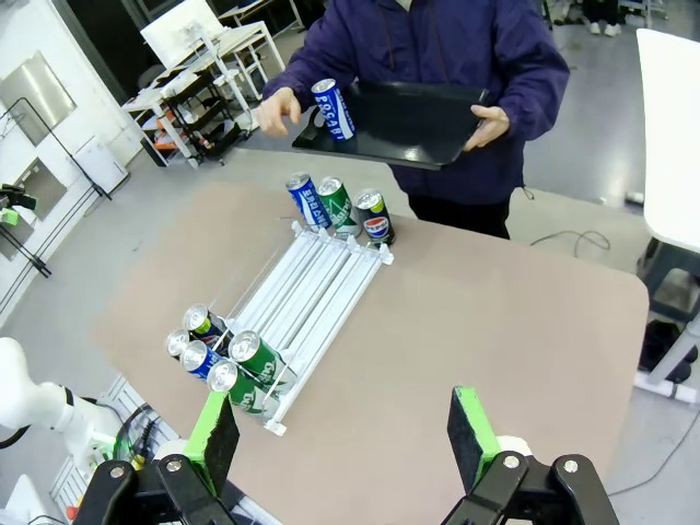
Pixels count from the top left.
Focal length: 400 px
<question>How far is the spot at pixel [143, 321] from me, looking through this camera?</question>
<answer>approx. 2.9 ft</answer>
<question>What is the distance between the camera and the spot at pixel [69, 310]?</question>
<answer>approx. 8.4 ft</answer>
<question>Distance from the spot at pixel [257, 165] to the spot at pixel [308, 356]?</question>
<answer>approx. 7.6 ft</answer>
<question>From the camera, how far is the spot at pixel [308, 356]?</question>
<answer>approx. 2.2 ft</answer>
